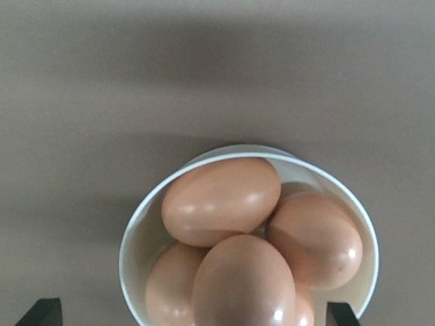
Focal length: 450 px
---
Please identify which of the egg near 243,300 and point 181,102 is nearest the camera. the egg near 243,300
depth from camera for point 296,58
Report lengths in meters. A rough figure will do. roughly 0.21 m
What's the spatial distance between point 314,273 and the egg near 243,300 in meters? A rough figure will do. roughly 0.04 m
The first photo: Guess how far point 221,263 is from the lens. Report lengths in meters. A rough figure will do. roughly 0.18 m
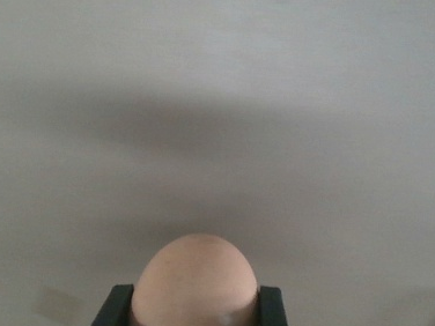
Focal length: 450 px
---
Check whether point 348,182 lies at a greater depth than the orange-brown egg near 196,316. yes
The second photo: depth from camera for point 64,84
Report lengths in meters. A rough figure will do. roughly 0.29 m
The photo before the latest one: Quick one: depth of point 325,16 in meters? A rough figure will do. roughly 0.21 m
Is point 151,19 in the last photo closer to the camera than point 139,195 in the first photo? no
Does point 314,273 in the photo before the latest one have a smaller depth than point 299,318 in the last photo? yes
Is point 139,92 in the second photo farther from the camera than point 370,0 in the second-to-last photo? yes
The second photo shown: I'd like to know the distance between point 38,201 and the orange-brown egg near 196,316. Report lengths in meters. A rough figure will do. roughly 0.21 m
